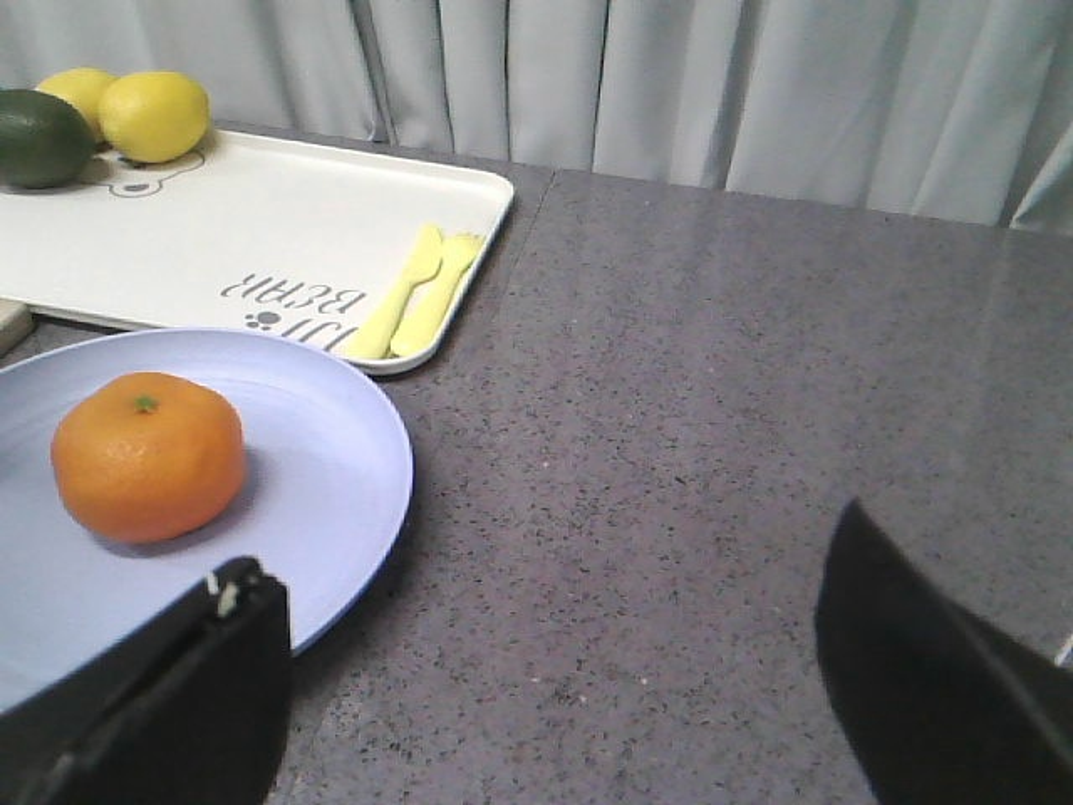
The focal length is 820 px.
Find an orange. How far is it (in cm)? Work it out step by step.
Location: (146, 453)
Edges: (132, 373), (165, 539)
Size in the image = sqrt((165 - 132)**2 + (539 - 373)**2) = 169 px
Real size ~ 7.1 cm
Distance from the camera = focal length * real size / size in the image = 820 * 7.1 / 169 = 34.4 cm
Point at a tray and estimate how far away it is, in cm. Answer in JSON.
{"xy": [259, 233], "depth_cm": 57.1}
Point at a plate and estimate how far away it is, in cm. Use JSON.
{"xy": [319, 512], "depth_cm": 37.3}
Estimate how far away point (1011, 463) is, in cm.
43.8
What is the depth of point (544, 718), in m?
0.306
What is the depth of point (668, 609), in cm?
34.9
